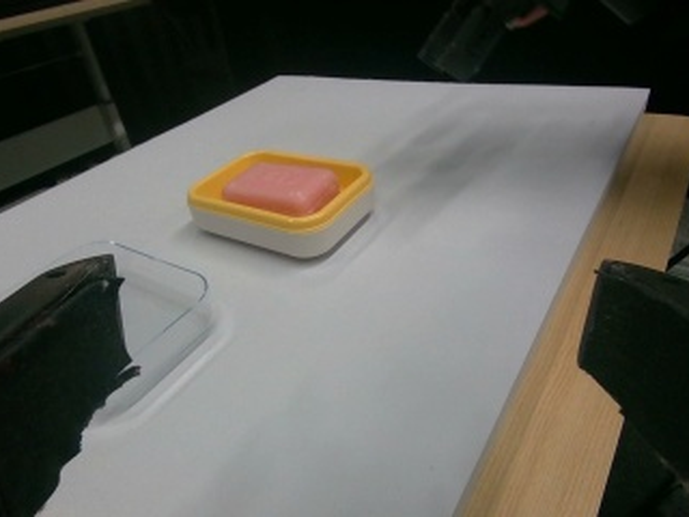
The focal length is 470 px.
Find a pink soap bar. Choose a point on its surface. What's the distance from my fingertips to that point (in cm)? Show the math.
Where the fingertips would meet: at (348, 289), depth ≈ 11.4 cm
Pink soap bar: at (283, 188), depth ≈ 33.3 cm
Forward = object depth - fingertip depth = 33.3 - 11.4 = 21.9 cm
Right of the fingertips ≈ -2.7 cm
Down from the fingertips ≈ -5.7 cm
Total distance = √(forward² + right² + down²) = √(21.9² + (-2.7)² + (-5.7)²) = 22.8 cm
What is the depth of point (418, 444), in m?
0.205
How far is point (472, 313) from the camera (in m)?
0.265
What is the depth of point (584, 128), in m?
0.438
